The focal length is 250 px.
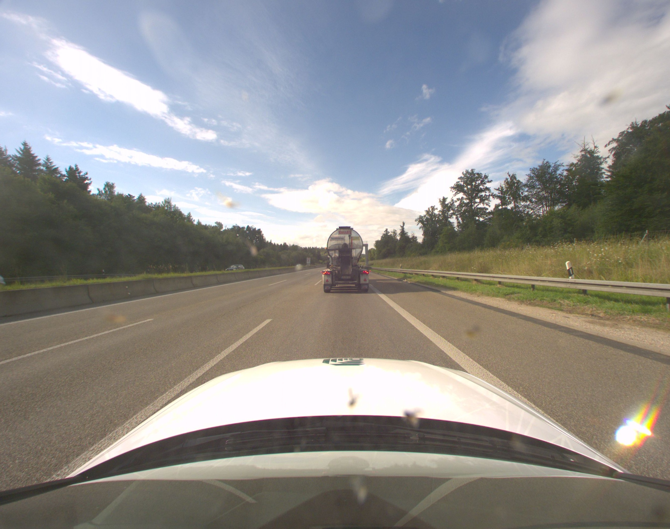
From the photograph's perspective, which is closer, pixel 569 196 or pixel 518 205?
pixel 518 205

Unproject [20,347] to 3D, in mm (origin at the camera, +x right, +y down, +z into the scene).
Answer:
(-6132, 1603, 4819)

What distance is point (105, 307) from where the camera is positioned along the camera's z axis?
9.44 m

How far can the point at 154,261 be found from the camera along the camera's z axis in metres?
42.0

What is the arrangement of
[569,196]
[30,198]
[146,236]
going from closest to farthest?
1. [30,198]
2. [146,236]
3. [569,196]

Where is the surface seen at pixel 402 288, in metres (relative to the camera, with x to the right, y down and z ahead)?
(3.83, 1.52, 15.35)

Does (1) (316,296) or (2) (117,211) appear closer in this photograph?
(1) (316,296)

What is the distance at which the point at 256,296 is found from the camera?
1221 cm

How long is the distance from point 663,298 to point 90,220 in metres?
48.5

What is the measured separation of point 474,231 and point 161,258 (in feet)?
240

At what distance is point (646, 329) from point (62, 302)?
17.4 m

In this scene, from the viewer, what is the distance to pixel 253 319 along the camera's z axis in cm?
713

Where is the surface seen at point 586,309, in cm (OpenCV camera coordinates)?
(698, 130, 708)

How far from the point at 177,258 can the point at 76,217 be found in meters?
20.7

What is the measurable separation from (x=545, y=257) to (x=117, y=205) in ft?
167

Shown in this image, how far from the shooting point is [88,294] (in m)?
10.3

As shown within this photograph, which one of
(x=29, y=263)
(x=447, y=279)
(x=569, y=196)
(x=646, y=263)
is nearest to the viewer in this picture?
(x=646, y=263)

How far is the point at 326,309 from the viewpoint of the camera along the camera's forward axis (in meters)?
8.45

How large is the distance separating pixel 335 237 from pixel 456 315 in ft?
26.5

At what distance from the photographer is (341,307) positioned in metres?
8.73

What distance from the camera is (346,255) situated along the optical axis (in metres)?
13.6

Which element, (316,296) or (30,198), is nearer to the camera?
(316,296)

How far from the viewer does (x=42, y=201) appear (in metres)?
27.3
